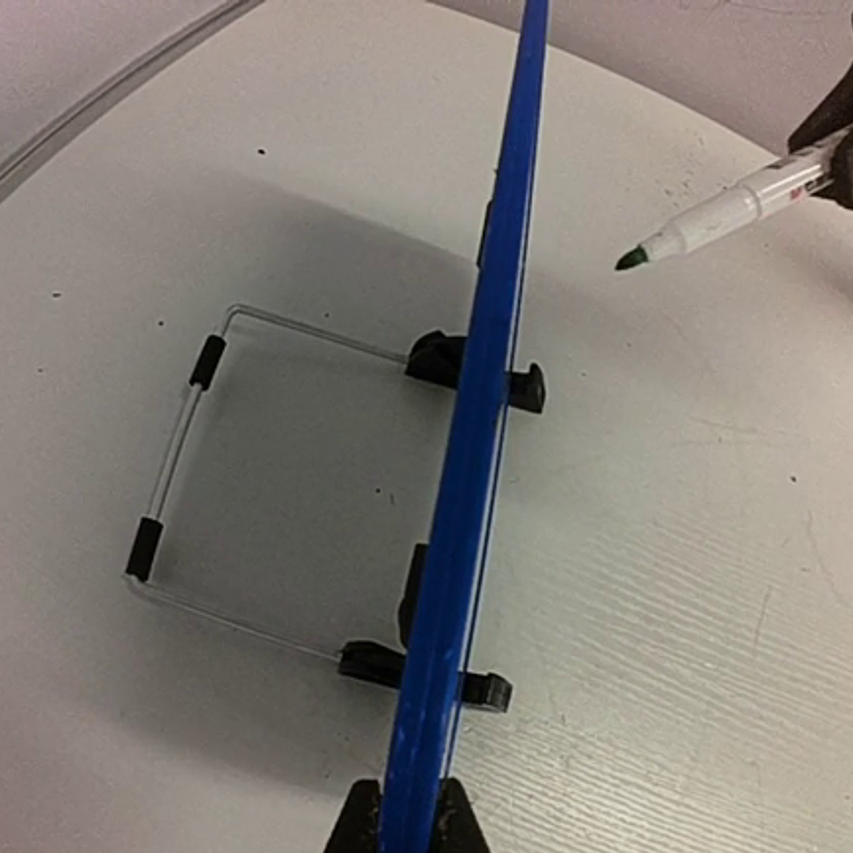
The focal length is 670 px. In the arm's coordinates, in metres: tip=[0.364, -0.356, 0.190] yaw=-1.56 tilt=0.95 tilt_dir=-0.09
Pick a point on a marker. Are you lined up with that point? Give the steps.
Marker: at (787, 182)
Spot straight below the gripper: (414, 799)
Error right in the image ≈ 0.076 m
Error up in the image ≈ 0.111 m
Image right, in the arm's axes = (cos(yaw), sin(yaw)) = (cos(-1.56), sin(-1.56)) = (0.011, -1.000)
Image up, in the arm's axes = (-sin(yaw), cos(yaw)) = (1.000, 0.011)
Move = error right × image right + error up × image up = 0.076 × (0.011, -1.000) + 0.111 × (1.000, 0.011) = (0.112, -0.075) m
Goal = tip + move = (0.364, -0.356) + (0.112, -0.075) = (0.476, -0.431) m
Length of the move = √(0.112² + (-0.075)²) = 0.135 m
Lined up (within 0.02 m)? 0.135 ≥ 0.02, so no
